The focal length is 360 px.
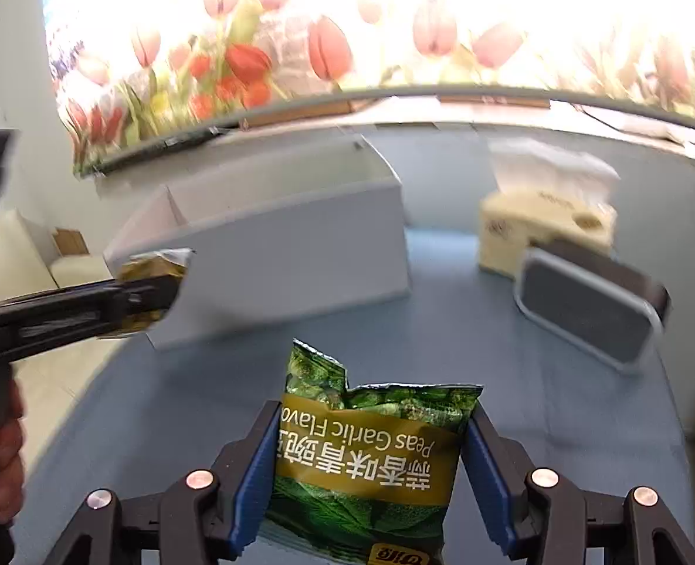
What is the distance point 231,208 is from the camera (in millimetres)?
489

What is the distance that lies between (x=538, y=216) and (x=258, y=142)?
0.477m

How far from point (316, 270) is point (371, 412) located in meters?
0.244

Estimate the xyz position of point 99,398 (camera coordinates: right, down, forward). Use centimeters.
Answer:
(-26.7, 11.6, 30.4)

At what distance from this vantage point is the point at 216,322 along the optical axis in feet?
1.139

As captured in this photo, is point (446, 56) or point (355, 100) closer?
point (446, 56)

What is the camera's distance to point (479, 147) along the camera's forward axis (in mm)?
467

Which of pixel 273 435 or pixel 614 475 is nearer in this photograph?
pixel 273 435

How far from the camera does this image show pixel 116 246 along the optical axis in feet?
1.013

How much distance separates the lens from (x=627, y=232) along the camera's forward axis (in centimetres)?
43.2

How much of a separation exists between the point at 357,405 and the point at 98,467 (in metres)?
0.294

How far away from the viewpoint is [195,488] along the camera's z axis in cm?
6.5

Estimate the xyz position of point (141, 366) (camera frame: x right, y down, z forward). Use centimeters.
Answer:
(-22.2, 8.5, 33.4)

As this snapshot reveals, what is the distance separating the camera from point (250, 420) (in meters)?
0.262

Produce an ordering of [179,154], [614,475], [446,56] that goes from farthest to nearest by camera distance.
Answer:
1. [179,154]
2. [446,56]
3. [614,475]

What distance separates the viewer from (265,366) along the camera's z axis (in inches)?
12.15

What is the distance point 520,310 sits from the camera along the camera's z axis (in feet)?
1.027

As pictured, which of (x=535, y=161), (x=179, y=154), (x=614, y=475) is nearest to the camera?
(x=614, y=475)

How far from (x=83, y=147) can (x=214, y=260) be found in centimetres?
70.7

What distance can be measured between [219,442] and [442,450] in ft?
0.712

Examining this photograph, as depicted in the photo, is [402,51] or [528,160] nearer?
[528,160]

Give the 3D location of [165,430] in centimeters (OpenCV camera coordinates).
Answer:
(-15.9, 12.3, 26.3)

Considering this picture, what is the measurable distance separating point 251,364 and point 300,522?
0.240 m
